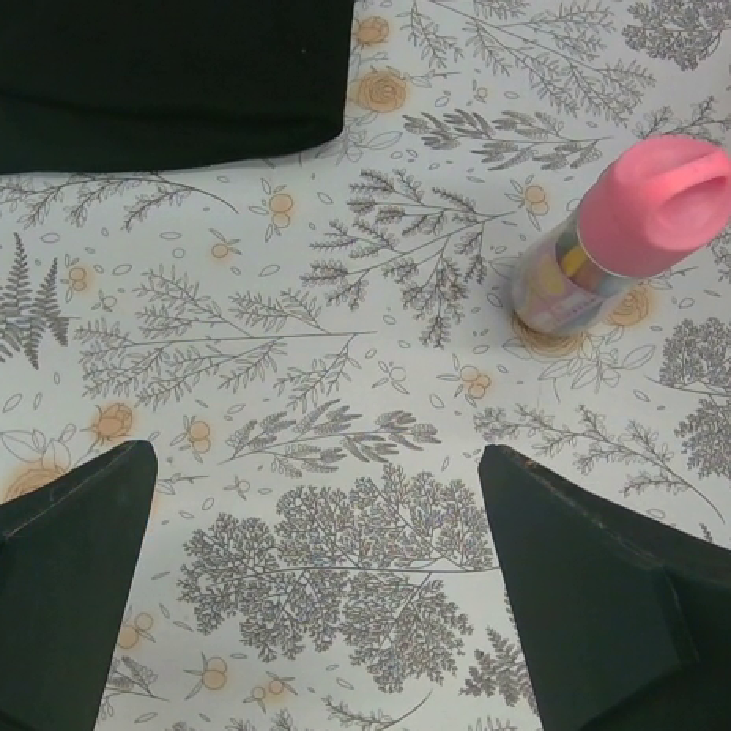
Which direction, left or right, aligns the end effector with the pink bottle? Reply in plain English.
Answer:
For alignment with the pink bottle, the direction of travel is right.
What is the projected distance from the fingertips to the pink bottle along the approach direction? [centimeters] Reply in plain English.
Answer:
To be level with the pink bottle, the gripper must still advance 8.9 cm.
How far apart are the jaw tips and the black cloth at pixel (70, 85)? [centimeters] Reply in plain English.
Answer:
The gap from the gripper tips to the black cloth at pixel (70, 85) is around 29.5 cm.
